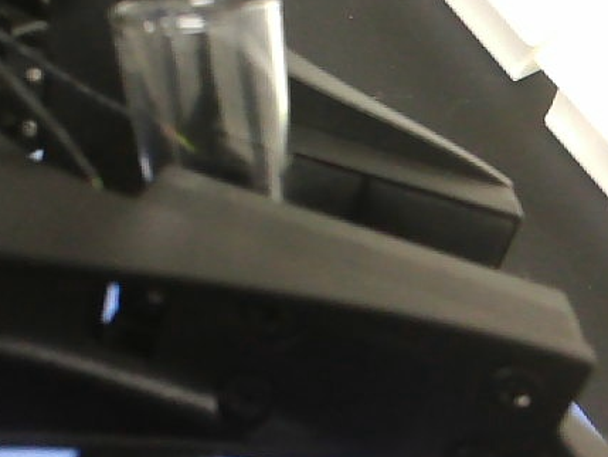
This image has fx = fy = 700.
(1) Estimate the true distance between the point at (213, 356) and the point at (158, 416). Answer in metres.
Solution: 0.009 metres
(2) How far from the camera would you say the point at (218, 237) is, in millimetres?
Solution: Its depth is about 62 millimetres.
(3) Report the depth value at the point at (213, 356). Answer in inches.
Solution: Maybe 2.5 inches.
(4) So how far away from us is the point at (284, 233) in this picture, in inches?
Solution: Maybe 2.6 inches.
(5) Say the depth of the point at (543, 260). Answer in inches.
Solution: Looks like 14.4 inches.
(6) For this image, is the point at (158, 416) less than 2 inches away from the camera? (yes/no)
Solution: no
